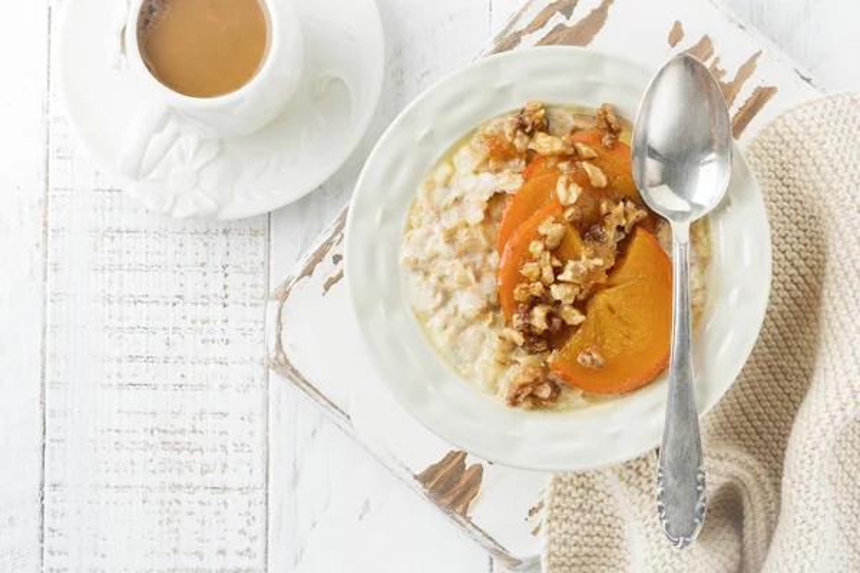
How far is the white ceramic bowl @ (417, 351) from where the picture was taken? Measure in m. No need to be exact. Estimated at 0.65 m.
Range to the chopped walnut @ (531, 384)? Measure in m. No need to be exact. Roughly 0.64 m from the viewpoint.
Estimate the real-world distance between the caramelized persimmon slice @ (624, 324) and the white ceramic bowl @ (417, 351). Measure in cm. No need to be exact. 9 cm
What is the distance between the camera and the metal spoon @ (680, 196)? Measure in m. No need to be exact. 0.64 m or so.
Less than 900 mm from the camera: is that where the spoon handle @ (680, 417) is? Yep
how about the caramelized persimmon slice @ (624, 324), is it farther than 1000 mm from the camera Nope
